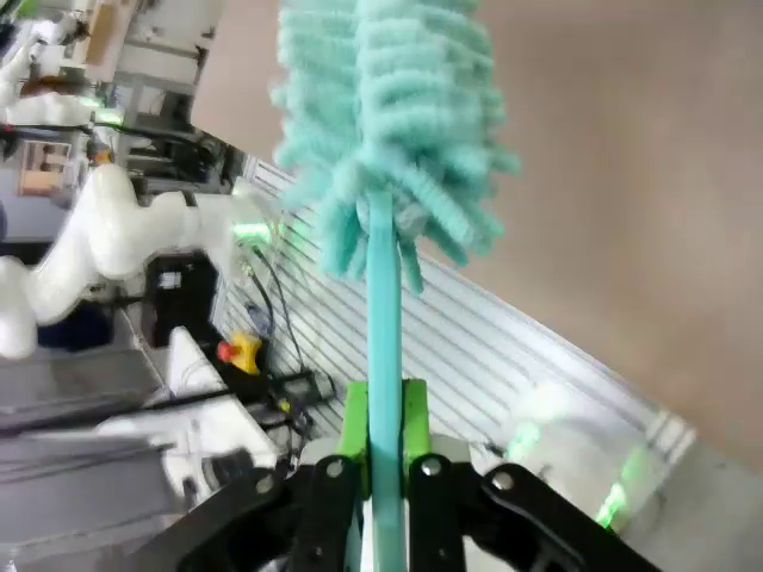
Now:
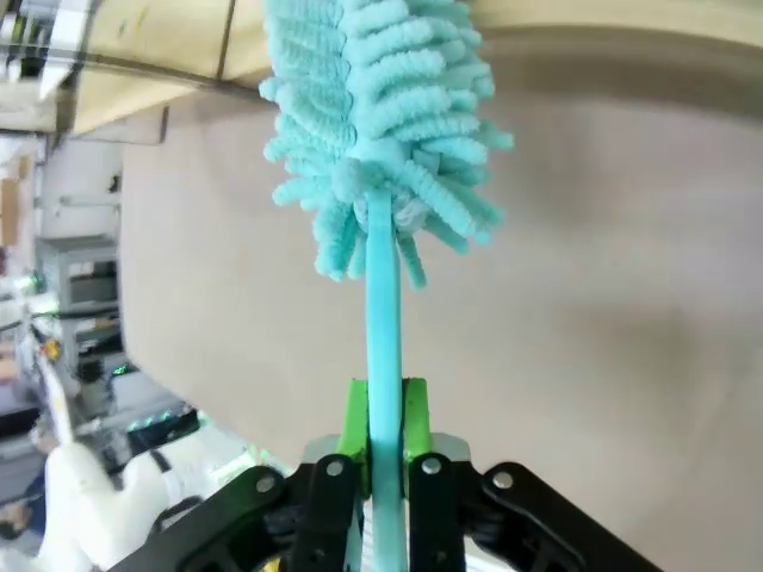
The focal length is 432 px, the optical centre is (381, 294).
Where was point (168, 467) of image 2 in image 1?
[194, 207]
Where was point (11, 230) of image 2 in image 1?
[98, 47]
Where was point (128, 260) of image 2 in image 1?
[222, 41]
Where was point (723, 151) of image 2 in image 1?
out of view
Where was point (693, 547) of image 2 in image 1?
[644, 274]
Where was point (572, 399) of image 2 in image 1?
[549, 107]
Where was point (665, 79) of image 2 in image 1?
out of view
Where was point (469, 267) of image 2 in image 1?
[492, 16]
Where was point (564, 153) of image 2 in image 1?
out of view
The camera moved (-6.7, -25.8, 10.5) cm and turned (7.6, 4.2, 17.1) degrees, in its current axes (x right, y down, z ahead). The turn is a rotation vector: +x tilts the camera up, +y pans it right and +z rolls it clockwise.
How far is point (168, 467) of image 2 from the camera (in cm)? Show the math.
Match in image 1: (194, 207)
Lens distortion: too large to triangulate
Estimated depth ≈ 67.5 cm
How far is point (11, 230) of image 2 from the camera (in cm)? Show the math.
Match in image 1: (98, 47)
Lens distortion: too large to triangulate
Estimated depth ≈ 162.7 cm
